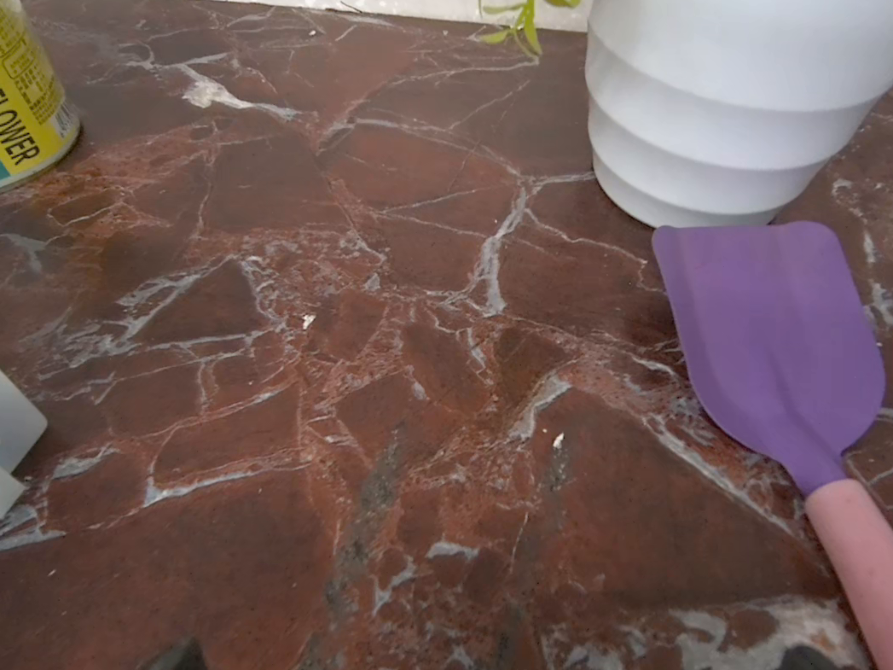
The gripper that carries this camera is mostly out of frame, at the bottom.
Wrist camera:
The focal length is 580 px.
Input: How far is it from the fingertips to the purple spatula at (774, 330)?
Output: 6.3 inches.
